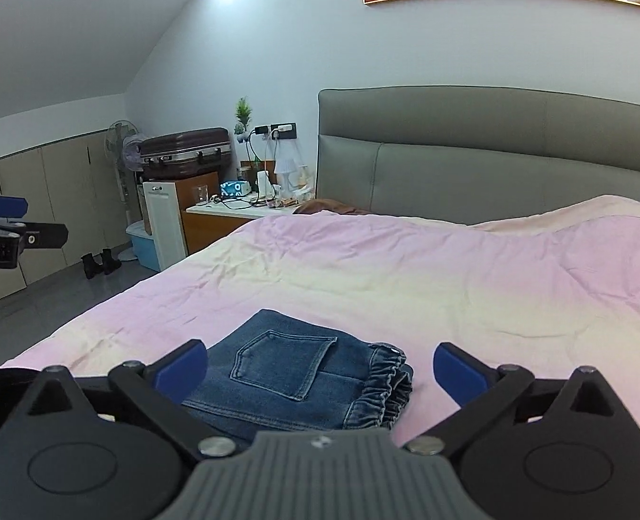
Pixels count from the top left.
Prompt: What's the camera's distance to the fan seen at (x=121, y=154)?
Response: 241.8 centimeters.

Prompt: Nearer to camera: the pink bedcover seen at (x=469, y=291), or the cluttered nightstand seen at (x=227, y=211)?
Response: The pink bedcover.

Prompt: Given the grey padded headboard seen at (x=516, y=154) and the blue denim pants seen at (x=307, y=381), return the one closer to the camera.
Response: The blue denim pants.

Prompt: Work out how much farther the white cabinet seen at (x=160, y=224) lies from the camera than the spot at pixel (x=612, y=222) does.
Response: 128.1 centimeters.

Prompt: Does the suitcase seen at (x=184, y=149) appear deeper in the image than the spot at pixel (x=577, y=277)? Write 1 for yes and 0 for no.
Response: 1

